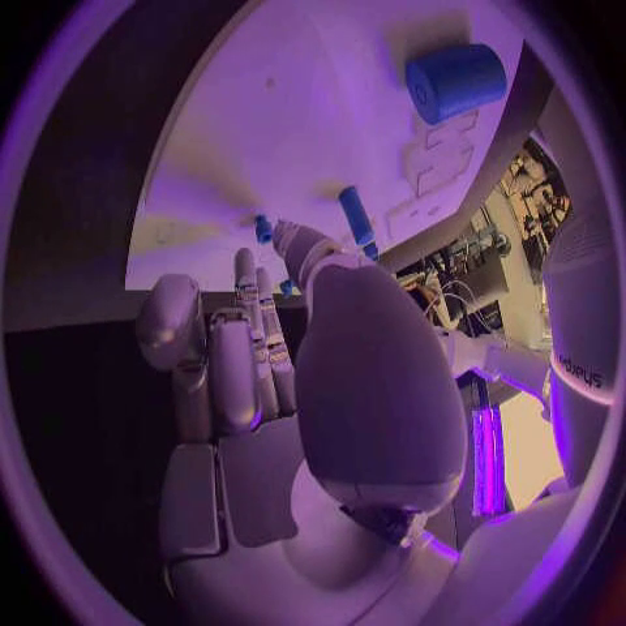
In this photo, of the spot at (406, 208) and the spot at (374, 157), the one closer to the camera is the spot at (374, 157).
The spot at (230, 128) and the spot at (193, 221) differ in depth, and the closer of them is the spot at (230, 128).
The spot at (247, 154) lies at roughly 83mm from the camera.
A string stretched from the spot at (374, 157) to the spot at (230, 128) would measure 109mm.
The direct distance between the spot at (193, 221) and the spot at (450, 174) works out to 239mm.
